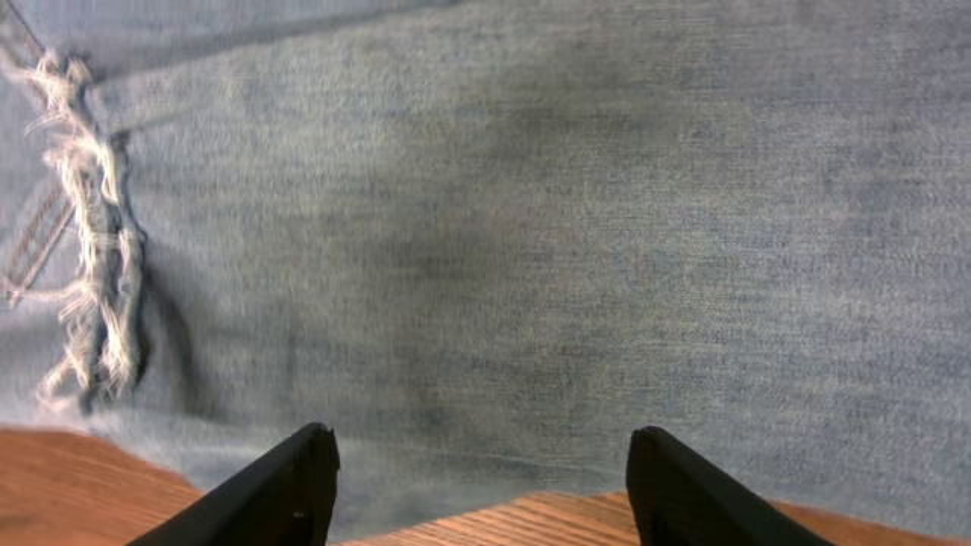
Q: Looking at this photo directly, which side of the picture is the frayed hem located at (91, 260) on, left or right?
[a] left [b] right
A: [a]
Q: Would a small move of the gripper to the camera's right take it farther from the frayed hem located at (91, 260)?
[a] no [b] yes
A: [b]
